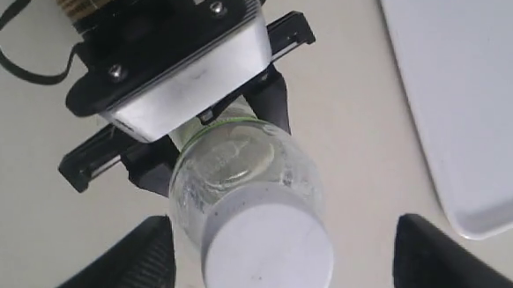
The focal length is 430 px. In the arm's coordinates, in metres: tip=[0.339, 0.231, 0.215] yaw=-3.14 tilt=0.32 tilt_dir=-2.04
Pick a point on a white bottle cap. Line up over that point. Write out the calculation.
White bottle cap: at (267, 267)
Spot straight below the gripper: (283, 241)
Offset right in the picture: about -0.004 m
Offset up in the picture: about -0.007 m
Picture right, in the arm's axes = (cos(yaw), sin(yaw)) = (cos(-3.14), sin(-3.14)) = (-1.000, -0.002)
Picture up, in the arm's axes = (-sin(yaw), cos(yaw)) = (0.002, -1.000)
Move = offset right * picture right + offset up * picture up = -0.004 * (-1.000, -0.002) + (-0.007) * (0.002, -1.000) = (0.004, 0.007) m
Target = tip + move = (0.339, 0.231) + (0.004, 0.007) = (0.343, 0.238) m
Distance to move = sqrt(0.004^2 + 0.007^2) = 0.008 m
Already lined up (within 0.02 m)? 0.008 < 0.02, so yes
